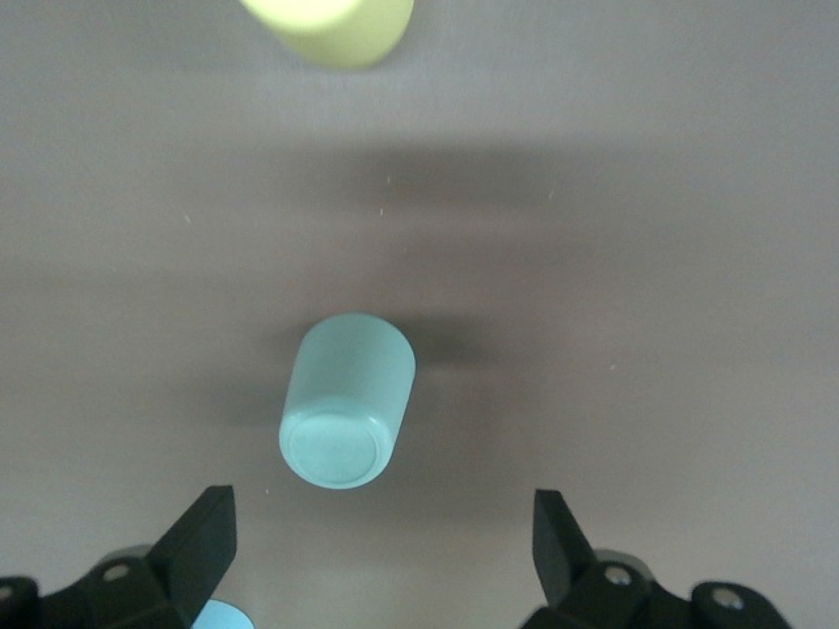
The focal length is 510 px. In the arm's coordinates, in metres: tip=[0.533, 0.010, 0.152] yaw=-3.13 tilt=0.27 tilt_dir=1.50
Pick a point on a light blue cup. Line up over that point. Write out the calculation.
Light blue cup: at (354, 366)
Spot straight below the gripper: (407, 317)
Offset right in the picture ≈ -0.026 m
Offset up in the picture ≈ -0.006 m
Picture right, in the arm's axes = (cos(yaw), sin(yaw)) = (cos(-3.13), sin(-3.13)) = (-1.000, -0.012)
Picture up, in the arm's axes = (-sin(yaw), cos(yaw)) = (0.012, -1.000)
Move = offset right × picture right + offset up × picture up = -0.026 × (-1.000, -0.012) + (-0.006) × (0.012, -1.000) = (0.026, 0.006) m
Goal = tip + move = (0.533, 0.010) + (0.026, 0.006) = (0.559, 0.016) m
Length of the move = √(0.026² + 0.006²) = 0.027 m
Lined up before moving (within 0.02 m)? 0.027 ≥ 0.02, so no
